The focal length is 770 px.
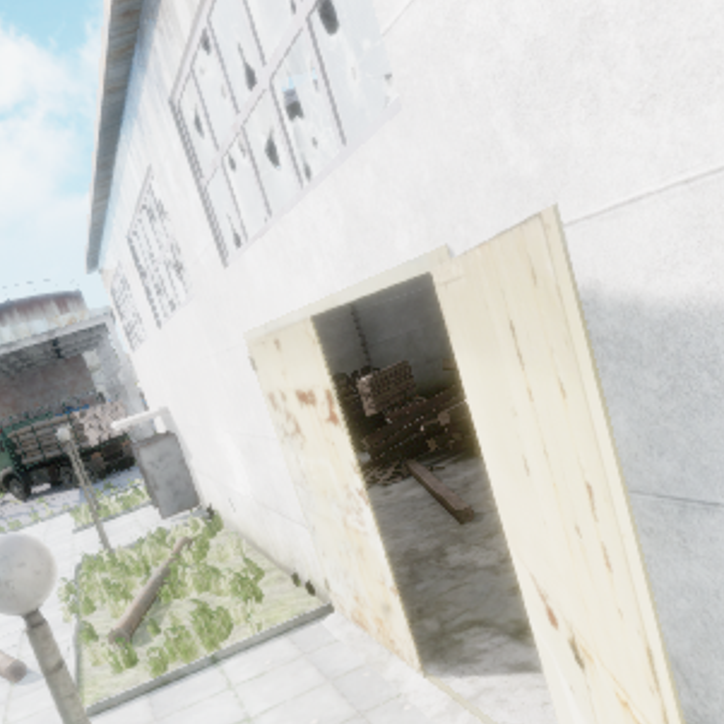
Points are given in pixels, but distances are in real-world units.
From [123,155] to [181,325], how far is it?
309cm

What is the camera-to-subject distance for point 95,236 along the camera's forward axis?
21.1 meters

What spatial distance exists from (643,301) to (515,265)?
1.01m

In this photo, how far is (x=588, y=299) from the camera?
3794 mm

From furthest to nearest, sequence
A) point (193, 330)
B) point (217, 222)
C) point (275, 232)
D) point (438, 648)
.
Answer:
point (193, 330)
point (217, 222)
point (438, 648)
point (275, 232)

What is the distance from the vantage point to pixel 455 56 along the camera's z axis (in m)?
4.24

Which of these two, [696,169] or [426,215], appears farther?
[426,215]

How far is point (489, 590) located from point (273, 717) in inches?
125

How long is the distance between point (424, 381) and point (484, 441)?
25361mm

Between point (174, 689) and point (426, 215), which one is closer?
point (426, 215)

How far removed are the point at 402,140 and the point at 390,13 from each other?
26.3 inches

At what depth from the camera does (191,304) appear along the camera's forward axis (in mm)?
12927

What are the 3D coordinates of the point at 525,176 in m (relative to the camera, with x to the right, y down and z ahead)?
(0.77, -0.85, 3.98)

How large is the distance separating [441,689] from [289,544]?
198 inches

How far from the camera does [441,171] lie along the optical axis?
15.3ft

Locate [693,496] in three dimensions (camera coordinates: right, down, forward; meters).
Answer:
(1.47, 0.63, 3.49)

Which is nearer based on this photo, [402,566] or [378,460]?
[402,566]

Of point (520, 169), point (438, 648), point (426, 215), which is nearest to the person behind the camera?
point (520, 169)

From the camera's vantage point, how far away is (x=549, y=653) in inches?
177

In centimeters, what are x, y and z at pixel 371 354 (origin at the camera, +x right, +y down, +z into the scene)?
(27, -5, 2926)

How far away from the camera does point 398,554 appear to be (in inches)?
470

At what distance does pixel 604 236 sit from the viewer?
3584 millimetres

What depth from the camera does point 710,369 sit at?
3.22 meters
